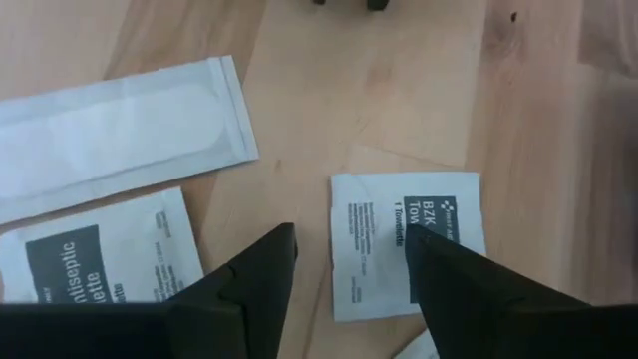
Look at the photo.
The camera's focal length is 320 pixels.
**Question:** My fingers need to get to the long strip packet located at (110, 130). Left or right, up or down, forward or back, by how much each (centimetres)?
**Answer:** 7.5 cm to the left; 3.6 cm up; 0.2 cm forward.

**Question:** Determine the left-right offset of the antiseptic packet located at (90, 260) from the fingertips. In centimetres, please.
**Answer:** 7.5 cm to the left.

